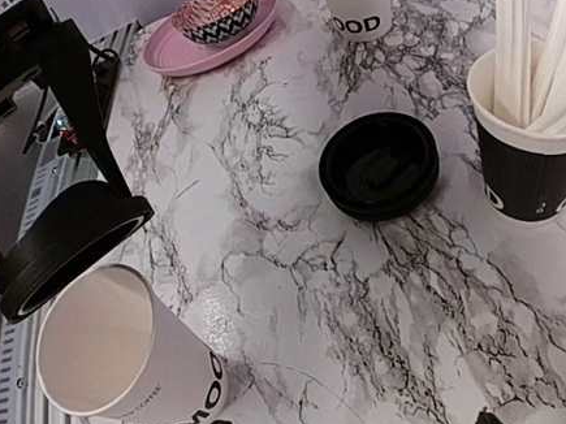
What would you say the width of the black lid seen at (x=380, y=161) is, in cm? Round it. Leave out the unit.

9

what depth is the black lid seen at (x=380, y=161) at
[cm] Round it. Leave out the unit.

35

